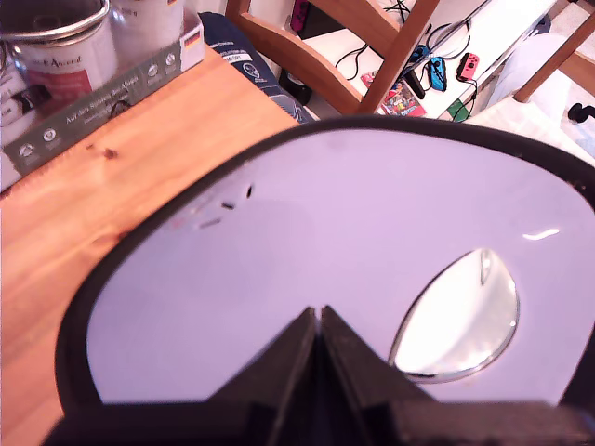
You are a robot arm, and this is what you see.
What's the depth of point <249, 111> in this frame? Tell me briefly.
The distance between the lens and point <249, 111> is 0.532 m.

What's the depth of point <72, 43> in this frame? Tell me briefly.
The distance between the lens and point <72, 43> is 0.374 m.

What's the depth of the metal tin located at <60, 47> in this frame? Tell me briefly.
The distance between the lens and the metal tin located at <60, 47> is 0.369 m.

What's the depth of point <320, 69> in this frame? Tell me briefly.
The distance between the lens and point <320, 69> is 0.768 m.

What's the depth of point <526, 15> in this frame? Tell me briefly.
The distance between the lens and point <526, 15> is 1.487 m.

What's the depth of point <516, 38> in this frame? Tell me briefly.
The distance between the lens and point <516, 38> is 1.404 m.

